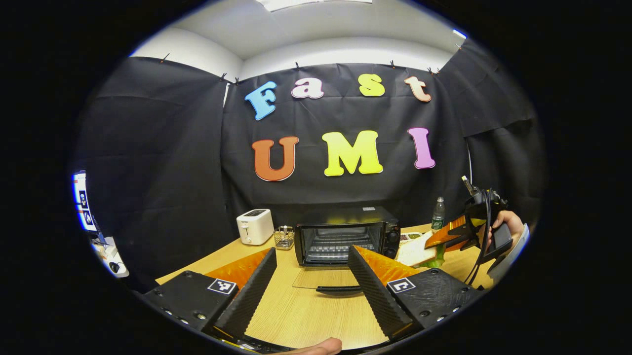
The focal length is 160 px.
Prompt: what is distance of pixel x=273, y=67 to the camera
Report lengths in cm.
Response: 102.4 centimeters

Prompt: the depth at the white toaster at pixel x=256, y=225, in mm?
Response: 645 millimeters

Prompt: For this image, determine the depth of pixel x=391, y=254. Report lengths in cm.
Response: 39.4 centimeters

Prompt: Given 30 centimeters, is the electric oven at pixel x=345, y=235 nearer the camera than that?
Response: no

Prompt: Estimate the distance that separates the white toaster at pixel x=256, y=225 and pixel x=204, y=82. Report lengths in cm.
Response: 118.6 centimeters

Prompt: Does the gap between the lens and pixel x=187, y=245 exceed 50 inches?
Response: no

